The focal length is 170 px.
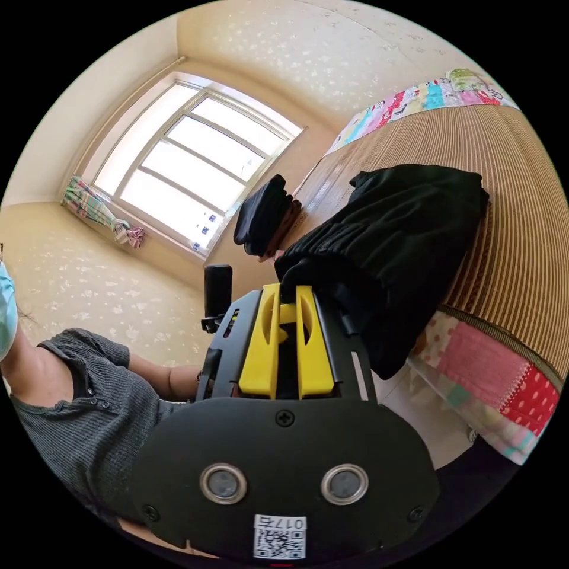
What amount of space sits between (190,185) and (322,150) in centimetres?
159.0

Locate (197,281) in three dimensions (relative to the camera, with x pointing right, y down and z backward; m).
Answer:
(-1.002, -0.094, -1.761)

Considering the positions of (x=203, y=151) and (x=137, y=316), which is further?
(x=203, y=151)

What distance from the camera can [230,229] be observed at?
1.690 metres

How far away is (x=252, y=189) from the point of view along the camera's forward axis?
1.574 metres

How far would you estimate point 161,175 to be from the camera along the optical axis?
4.420 feet

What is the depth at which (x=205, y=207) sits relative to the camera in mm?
1634

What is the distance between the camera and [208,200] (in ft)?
5.315

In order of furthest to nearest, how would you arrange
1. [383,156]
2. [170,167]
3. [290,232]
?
[170,167] → [290,232] → [383,156]

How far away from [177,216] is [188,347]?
1471 millimetres

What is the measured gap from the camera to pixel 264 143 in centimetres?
154.5

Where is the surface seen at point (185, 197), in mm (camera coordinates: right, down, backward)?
(-1137, -1060, -1539)

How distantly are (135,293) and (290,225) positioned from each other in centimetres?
134.4

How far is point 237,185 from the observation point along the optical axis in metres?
1.661

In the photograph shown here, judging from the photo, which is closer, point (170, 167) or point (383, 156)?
point (383, 156)

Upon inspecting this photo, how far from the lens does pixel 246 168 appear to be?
5.301ft

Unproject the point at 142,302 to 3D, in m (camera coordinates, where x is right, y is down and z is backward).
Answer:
(-1.147, 0.101, -1.046)

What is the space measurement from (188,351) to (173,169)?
1980 mm

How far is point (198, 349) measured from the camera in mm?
1106

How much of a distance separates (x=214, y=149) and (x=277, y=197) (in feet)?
5.088

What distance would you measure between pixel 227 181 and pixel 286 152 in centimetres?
74.4

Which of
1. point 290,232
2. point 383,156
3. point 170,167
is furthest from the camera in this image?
point 170,167

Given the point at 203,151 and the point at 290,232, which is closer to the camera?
the point at 290,232
